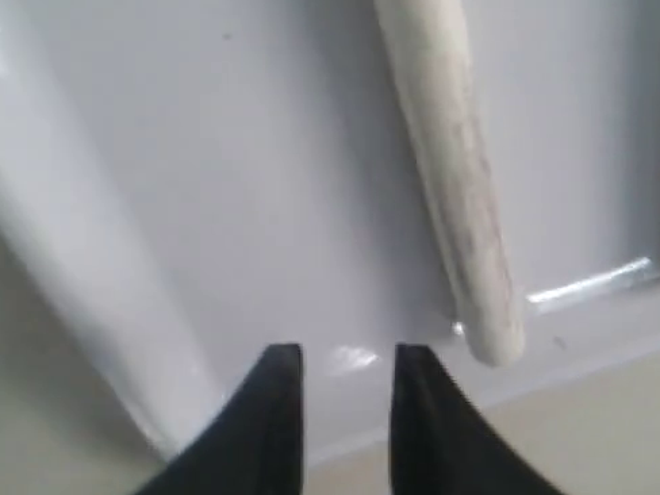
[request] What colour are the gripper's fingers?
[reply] Black
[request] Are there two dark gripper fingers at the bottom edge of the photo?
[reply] Yes, there are.
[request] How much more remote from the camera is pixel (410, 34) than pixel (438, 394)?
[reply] 30 millimetres.
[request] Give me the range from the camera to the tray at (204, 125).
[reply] 127 millimetres.
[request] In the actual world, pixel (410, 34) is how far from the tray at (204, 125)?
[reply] 43 millimetres.
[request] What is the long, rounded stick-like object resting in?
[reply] It is resting in a shallow tray or container.
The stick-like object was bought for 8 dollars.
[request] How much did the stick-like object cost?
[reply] The stick-like object cost 8 dollars.
